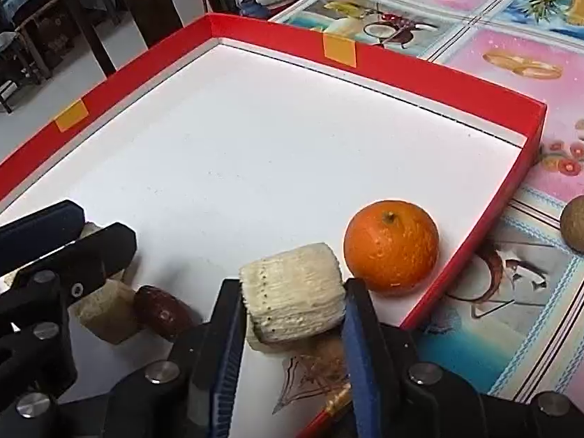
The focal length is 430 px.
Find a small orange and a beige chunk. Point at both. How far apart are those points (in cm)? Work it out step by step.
Small orange: at (389, 236), depth ≈ 13.4 cm
Beige chunk: at (292, 290), depth ≈ 11.0 cm
Difference in the image plane ≈ 3.3 cm
Depth difference = 13.4 - 11.0 = 2.4 cm
Total distance = √(difference in the image plane² + depth difference²) = √(3.3² + 2.4²) = 4.1 cm
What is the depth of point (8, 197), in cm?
25.6
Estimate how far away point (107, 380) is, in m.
0.150
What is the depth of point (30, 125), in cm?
244.4
